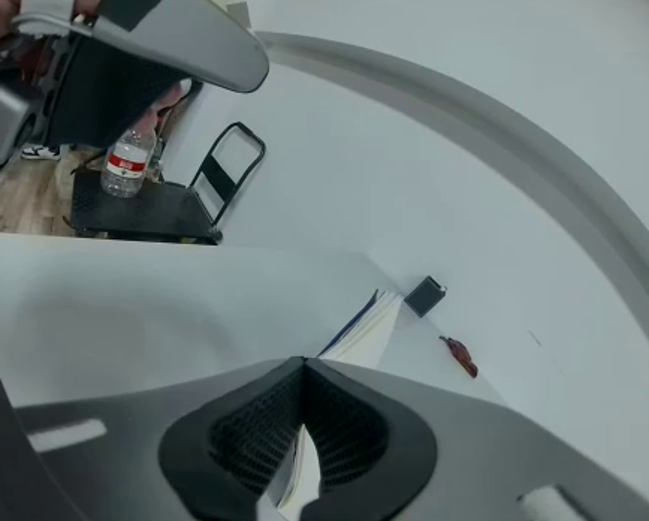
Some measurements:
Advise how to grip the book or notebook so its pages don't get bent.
Grip it gently by the closed spine.

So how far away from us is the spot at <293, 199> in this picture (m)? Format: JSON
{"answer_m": 1.67}

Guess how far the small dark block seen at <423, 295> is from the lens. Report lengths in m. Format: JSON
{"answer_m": 1.02}

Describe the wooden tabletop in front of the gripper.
The tabletop is white, not wooden.

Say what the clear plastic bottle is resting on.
The bottle appears to be resting on the seat of the black folding chair.

